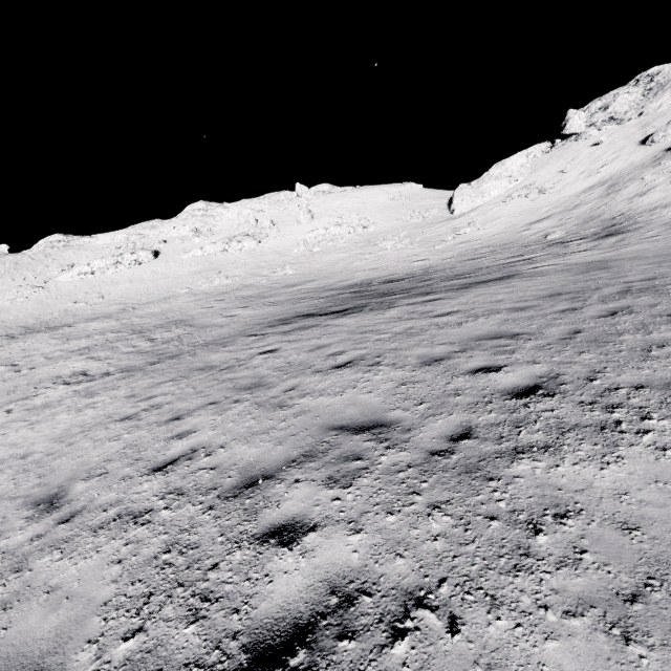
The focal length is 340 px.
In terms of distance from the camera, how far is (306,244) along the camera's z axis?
1854 inches

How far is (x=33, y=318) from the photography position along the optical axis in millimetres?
36062

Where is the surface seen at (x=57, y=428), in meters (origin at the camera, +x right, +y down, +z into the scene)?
(-8.18, 2.73, 9.86)

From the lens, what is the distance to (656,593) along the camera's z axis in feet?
6.89

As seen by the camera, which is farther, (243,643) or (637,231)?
(637,231)

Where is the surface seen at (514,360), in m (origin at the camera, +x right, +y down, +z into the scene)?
(3.13, 0.43, 5.88)

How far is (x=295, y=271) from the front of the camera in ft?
128

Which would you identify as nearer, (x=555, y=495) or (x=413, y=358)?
(x=555, y=495)

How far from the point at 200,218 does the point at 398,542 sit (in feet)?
227

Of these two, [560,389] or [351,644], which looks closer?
[351,644]

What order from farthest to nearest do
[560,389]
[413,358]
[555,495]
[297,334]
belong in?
[297,334] → [413,358] → [560,389] → [555,495]

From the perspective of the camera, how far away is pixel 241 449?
5.37 meters

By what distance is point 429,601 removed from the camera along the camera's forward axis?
2.40 meters

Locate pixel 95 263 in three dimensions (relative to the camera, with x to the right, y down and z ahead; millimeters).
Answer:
(-33070, -9914, 46312)

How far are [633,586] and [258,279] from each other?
39.1 meters

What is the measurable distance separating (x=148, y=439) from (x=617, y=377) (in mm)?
8282

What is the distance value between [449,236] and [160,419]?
35.9 metres

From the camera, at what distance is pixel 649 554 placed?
2.33m

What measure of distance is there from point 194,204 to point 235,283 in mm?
36200

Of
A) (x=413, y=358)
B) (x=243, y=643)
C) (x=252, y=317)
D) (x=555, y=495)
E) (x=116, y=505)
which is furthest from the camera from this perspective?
(x=252, y=317)

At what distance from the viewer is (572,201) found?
31906 mm

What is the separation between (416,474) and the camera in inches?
146

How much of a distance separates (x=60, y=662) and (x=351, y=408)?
4.20m
